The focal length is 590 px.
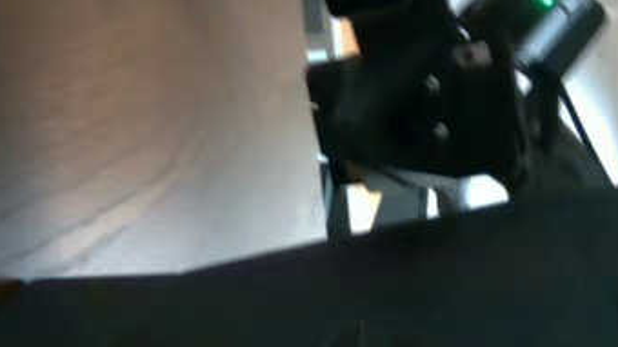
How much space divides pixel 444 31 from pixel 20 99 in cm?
22.0

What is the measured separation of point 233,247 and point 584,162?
37.9cm

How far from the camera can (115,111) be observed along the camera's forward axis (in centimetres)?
40.9

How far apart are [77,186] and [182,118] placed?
0.507ft

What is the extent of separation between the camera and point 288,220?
813mm

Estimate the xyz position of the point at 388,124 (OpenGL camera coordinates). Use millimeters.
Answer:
(33, 20, -239)

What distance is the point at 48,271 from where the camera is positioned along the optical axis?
33.9cm

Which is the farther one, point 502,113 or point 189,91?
point 189,91

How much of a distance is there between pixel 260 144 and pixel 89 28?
0.34m

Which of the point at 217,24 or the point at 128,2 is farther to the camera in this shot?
the point at 217,24

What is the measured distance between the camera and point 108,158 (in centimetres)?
39.8

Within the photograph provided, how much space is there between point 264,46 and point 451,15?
1.619ft

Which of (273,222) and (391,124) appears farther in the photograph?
(273,222)

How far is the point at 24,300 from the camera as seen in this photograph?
0.29m

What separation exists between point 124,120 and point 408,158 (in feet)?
0.81

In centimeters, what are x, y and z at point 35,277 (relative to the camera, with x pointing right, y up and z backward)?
(-14.2, -5.4, -33.0)

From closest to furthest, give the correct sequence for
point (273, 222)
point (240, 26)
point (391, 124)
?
point (391, 124), point (240, 26), point (273, 222)

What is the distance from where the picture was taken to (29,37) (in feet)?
1.08

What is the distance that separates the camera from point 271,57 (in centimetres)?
76.5

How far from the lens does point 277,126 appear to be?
2.563 ft

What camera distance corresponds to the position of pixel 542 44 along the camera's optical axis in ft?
1.01

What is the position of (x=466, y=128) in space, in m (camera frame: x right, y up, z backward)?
(0.070, 0.020, -0.256)

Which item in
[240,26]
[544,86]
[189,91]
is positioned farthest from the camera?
[240,26]
